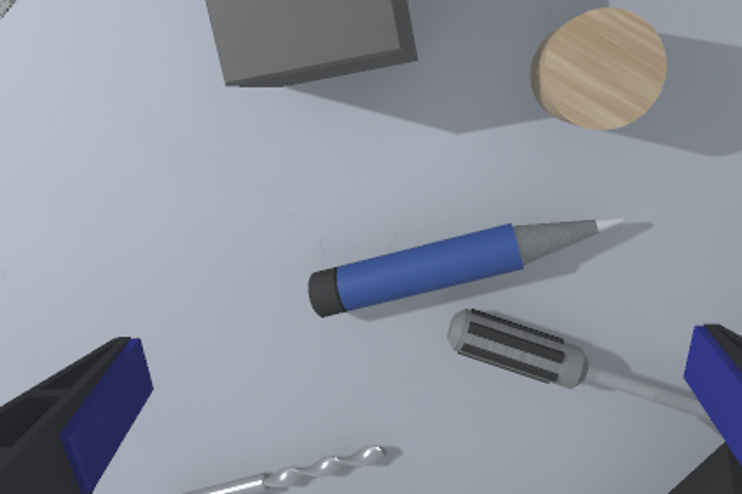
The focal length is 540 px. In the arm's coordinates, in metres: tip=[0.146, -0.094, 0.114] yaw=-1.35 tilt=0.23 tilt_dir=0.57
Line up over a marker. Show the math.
Marker: pixel (444, 264)
Going straight down, the gripper lands at: (437, 230)
Error right in the image ≈ 0.004 m
Error up in the image ≈ -0.007 m
Image right, in the arm's axes = (cos(yaw), sin(yaw)) = (cos(-1.35), sin(-1.35)) = (0.219, -0.976)
Image up, in the arm's axes = (-sin(yaw), cos(yaw)) = (0.976, 0.219)
Move = error right × image right + error up × image up = 0.004 × (0.219, -0.976) + (-0.007) × (0.976, 0.219) = (-0.006, -0.005) m
New position = tip + move = (0.146, -0.094) + (-0.006, -0.005) = (0.140, -0.099) m
Distance to move = √((-0.006)² + (-0.005)²) = 0.008 m
Already lined up (within 0.02 m)? 0.008 < 0.02, so yes
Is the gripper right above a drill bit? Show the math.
Drill bit: pixel (273, 480)
Going straight down, the gripper lands at: (437, 230)
Error right in the image ≈ -0.065 m
Error up in the image ≈ -0.098 m
Image right, in the arm's axes = (cos(yaw), sin(yaw)) = (cos(-1.35), sin(-1.35)) = (0.219, -0.976)
Image up, in the arm's axes = (-sin(yaw), cos(yaw)) = (0.976, 0.219)
Move = error right × image right + error up × image up = -0.065 × (0.219, -0.976) + (-0.098) × (0.976, 0.219) = (-0.110, 0.042) m
New position = tip + move = (0.146, -0.094) + (-0.110, 0.042) = (0.036, -0.052) m
Distance to move = √((-0.110)² + 0.042²) = 0.118 m
Lined up (within 0.02 m)? 0.118 ≥ 0.02, so no
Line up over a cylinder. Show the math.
Cylinder: pixel (599, 68)
Going straight down, the gripper lands at: (437, 230)
Error right in the image ≈ 0.048 m
Error up in the image ≈ 0.054 m
Image right, in the arm's axes = (cos(yaw), sin(yaw)) = (cos(-1.35), sin(-1.35)) = (0.219, -0.976)
Image up, in the arm's axes = (-sin(yaw), cos(yaw)) = (0.976, 0.219)
Move = error right × image right + error up × image up = 0.048 × (0.219, -0.976) + 0.054 × (0.976, 0.219) = (0.063, -0.035) m
New position = tip + move = (0.146, -0.094) + (0.063, -0.035) = (0.209, -0.129) m
Distance to move = √(0.063² + (-0.035)²) = 0.072 m
Already lined up (within 0.02 m)? 0.072 ≥ 0.02, so no
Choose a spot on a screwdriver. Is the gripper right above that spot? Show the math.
Screwdriver: pixel (547, 358)
Going straight down, the gripper lands at: (437, 230)
Error right in the image ≈ 0.037 m
Error up in the image ≈ -0.040 m
Image right, in the arm's axes = (cos(yaw), sin(yaw)) = (cos(-1.35), sin(-1.35)) = (0.219, -0.976)
Image up, in the arm's axes = (-sin(yaw), cos(yaw)) = (0.976, 0.219)
Move = error right × image right + error up × image up = 0.037 × (0.219, -0.976) + (-0.040) × (0.976, 0.219) = (-0.031, -0.045) m
New position = tip + move = (0.146, -0.094) + (-0.031, -0.045) = (0.115, -0.139) m
Distance to move = √((-0.031)² + (-0.045)²) = 0.055 m
Lined up (within 0.02 m)? 0.055 ≥ 0.02, so no
